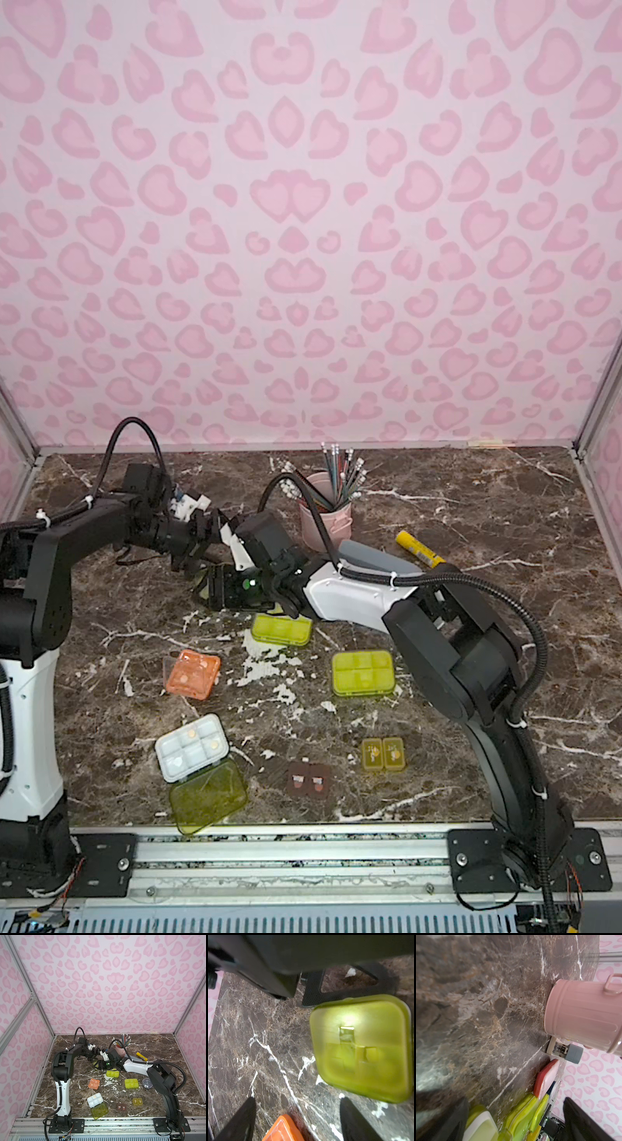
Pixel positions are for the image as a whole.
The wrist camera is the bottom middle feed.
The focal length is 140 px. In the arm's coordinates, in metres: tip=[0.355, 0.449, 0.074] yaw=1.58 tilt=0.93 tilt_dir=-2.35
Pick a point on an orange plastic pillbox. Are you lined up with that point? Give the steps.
Orange plastic pillbox: at (283, 1134)
Going straight down, the gripper lands at: (332, 1089)
Offset right in the picture ≈ -0.070 m
Offset up in the picture ≈ -0.063 m
Picture right, in the arm's axes = (cos(yaw), sin(yaw)) = (cos(1.58), sin(1.58)) = (-0.009, 1.000)
Picture up, in the arm's axes = (-sin(yaw), cos(yaw)) = (-1.000, -0.009)
Move = offset right × picture right + offset up × picture up = -0.070 × (-0.009, 1.000) + (-0.063) × (-1.000, -0.009) = (0.064, -0.069) m
Target = tip + move = (0.355, 0.449) + (0.064, -0.069) = (0.419, 0.380) m
Distance to move = √(0.064² + (-0.069)²) = 0.094 m
Lined up (within 0.02 m)? 0.094 ≥ 0.02, so no
